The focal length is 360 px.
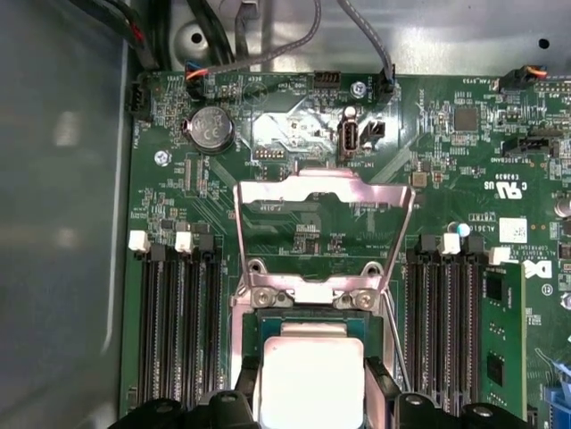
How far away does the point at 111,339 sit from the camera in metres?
0.162

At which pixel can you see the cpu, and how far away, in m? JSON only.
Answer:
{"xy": [310, 386], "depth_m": 0.149}

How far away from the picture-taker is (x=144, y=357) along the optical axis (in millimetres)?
165

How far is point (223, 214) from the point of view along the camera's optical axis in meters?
0.170

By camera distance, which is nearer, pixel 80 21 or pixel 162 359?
pixel 80 21

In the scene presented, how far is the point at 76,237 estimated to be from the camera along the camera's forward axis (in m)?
0.136

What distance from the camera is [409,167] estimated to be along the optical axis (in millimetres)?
169

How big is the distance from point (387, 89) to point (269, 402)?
0.146m

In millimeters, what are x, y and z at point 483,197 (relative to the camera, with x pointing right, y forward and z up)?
(95, 168, 11)

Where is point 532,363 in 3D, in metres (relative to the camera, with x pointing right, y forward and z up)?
(0.116, 0.164, -0.067)

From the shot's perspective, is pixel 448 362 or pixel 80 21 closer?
pixel 80 21

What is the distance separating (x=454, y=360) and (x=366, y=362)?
0.149ft

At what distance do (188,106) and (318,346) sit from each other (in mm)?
127

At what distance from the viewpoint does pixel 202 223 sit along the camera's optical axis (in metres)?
0.169

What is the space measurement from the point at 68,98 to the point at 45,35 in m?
0.021

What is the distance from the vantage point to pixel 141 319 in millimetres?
166

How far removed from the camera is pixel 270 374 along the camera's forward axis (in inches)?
5.88

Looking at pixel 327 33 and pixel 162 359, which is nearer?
pixel 162 359
